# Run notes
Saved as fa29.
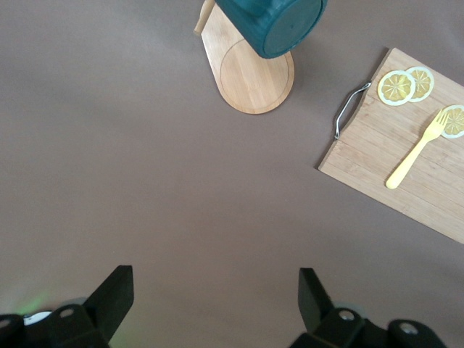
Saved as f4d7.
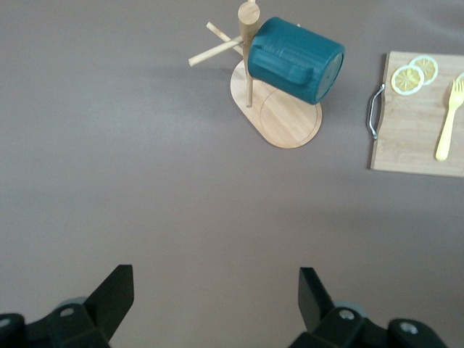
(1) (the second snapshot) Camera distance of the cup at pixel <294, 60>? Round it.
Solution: 32 cm
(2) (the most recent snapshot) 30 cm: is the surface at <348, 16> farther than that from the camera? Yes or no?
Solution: yes
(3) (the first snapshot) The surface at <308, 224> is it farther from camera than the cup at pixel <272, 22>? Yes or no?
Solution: yes
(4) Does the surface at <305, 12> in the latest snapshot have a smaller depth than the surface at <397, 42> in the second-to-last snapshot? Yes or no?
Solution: no
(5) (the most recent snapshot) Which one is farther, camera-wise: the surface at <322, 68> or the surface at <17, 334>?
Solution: the surface at <322, 68>
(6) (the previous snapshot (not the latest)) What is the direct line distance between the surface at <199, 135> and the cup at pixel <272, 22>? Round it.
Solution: 32 cm
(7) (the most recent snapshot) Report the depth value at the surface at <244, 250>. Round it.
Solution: 64 cm
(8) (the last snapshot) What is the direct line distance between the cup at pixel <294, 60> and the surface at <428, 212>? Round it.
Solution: 50 cm
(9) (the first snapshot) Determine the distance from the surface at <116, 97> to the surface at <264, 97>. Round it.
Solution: 27 cm
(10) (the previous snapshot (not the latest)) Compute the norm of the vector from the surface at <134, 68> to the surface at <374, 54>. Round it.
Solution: 42 cm
